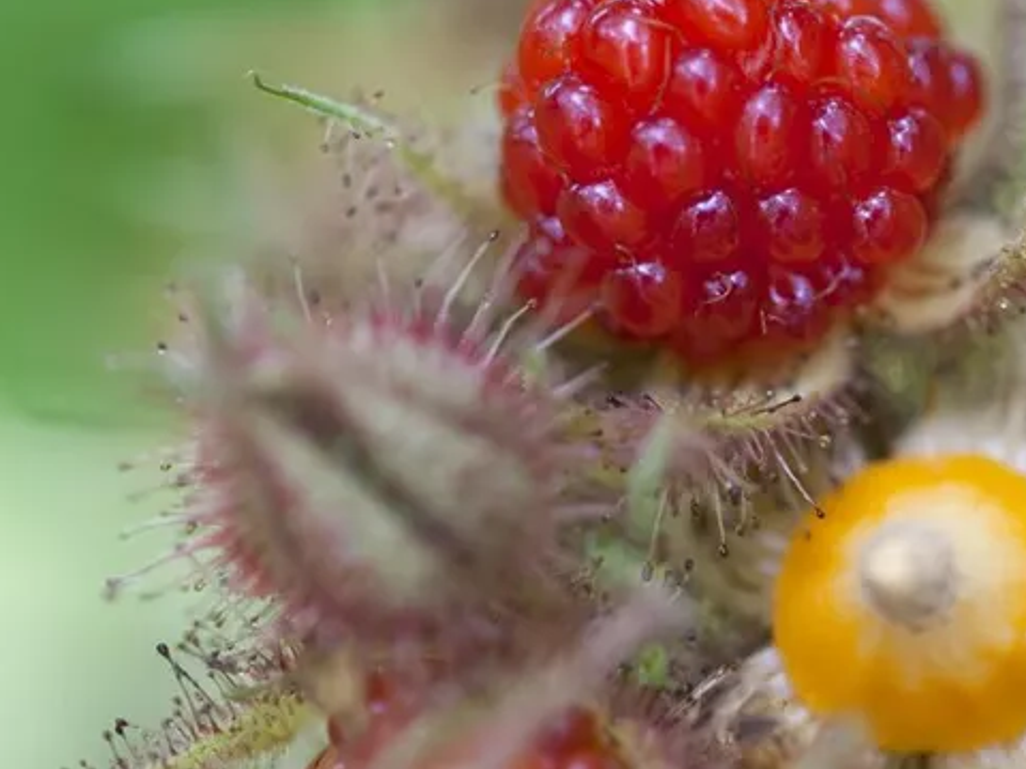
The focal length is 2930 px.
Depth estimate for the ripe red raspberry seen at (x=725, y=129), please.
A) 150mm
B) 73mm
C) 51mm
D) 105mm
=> B) 73mm
